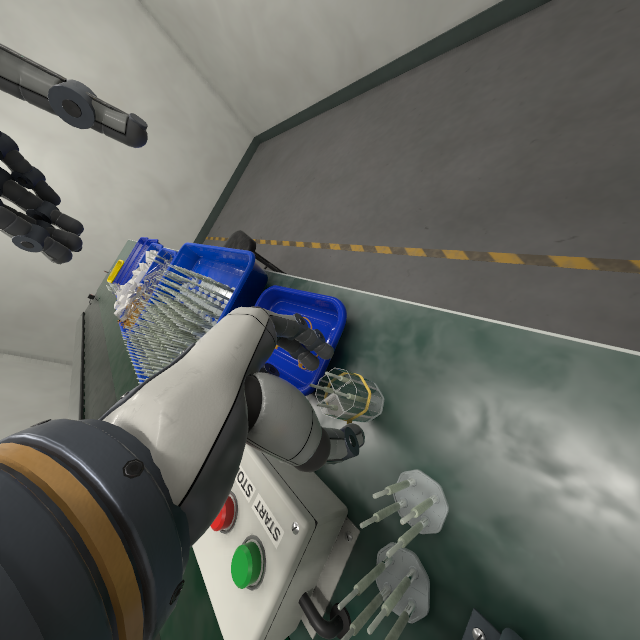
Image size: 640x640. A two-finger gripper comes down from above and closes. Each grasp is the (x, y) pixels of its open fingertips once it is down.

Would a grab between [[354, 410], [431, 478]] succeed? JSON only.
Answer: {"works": false, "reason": "misses"}

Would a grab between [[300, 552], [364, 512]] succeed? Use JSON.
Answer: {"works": false, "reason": "misses"}

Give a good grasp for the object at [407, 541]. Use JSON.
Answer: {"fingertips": [[378, 469], [428, 562]]}

